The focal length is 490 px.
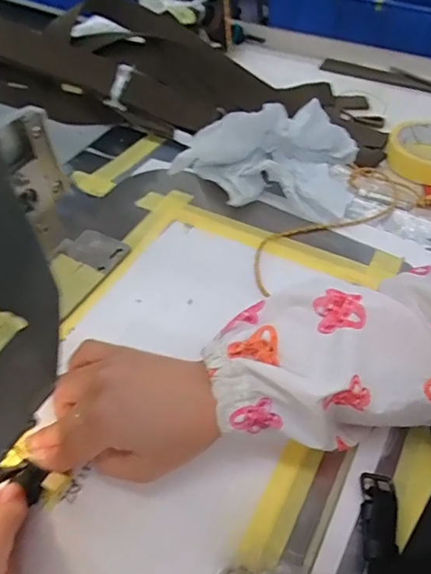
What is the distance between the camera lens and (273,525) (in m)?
0.29

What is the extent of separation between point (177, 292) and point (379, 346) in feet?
0.63

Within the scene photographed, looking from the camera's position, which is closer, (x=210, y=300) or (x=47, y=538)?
(x=47, y=538)

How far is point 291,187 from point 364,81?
0.32 metres

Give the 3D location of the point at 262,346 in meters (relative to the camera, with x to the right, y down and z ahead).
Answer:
(0.027, 0.034, 0.284)

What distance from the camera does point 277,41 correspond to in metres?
0.75

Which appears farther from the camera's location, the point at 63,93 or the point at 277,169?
the point at 63,93

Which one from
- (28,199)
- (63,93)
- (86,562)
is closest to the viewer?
(86,562)

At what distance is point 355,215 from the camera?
46.5cm

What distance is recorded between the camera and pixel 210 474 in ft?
1.01

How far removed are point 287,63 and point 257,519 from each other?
646mm

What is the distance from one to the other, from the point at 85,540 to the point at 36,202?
0.25 m

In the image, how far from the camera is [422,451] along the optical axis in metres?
0.31

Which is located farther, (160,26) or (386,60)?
(386,60)

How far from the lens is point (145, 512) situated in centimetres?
29.9

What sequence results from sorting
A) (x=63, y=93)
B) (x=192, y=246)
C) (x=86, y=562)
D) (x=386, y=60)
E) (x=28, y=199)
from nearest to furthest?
(x=86, y=562)
(x=28, y=199)
(x=192, y=246)
(x=63, y=93)
(x=386, y=60)

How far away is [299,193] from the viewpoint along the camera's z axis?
1.501ft

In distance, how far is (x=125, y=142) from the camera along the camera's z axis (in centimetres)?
59.2

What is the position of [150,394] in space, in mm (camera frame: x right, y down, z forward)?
(-36, 60, 276)

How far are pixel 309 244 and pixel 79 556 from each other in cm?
29.5

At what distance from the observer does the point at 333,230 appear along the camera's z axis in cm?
45.5

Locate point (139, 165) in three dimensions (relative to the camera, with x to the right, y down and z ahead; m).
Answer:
(-0.079, -0.128, 0.524)

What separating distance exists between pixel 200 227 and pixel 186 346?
0.446ft
